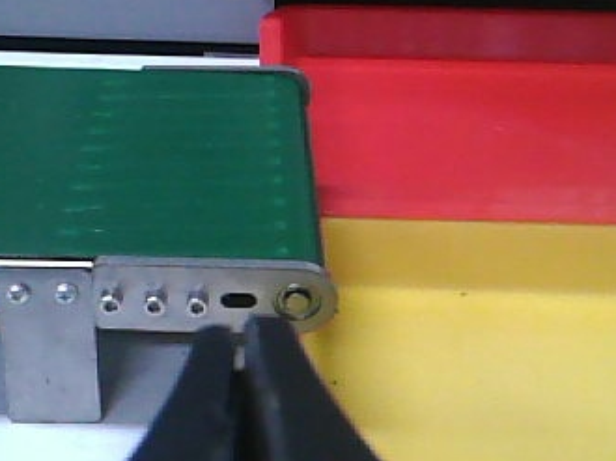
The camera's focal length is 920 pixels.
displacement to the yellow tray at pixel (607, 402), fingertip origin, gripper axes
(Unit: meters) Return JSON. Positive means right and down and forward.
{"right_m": 0.133, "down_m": 0.141, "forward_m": 0.192}

